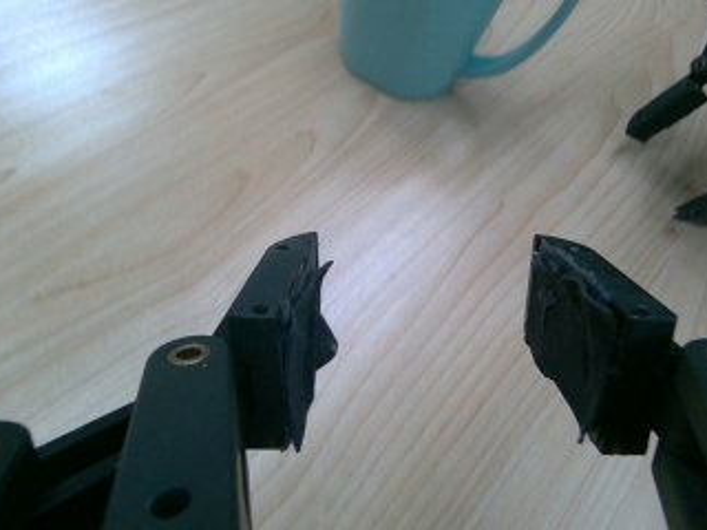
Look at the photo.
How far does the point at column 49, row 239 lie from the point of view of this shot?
The camera is 194 millimeters from the point at column 49, row 239.
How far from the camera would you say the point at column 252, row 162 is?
It's about 230 millimeters away.
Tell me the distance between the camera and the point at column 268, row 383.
I'd say 78 millimeters.
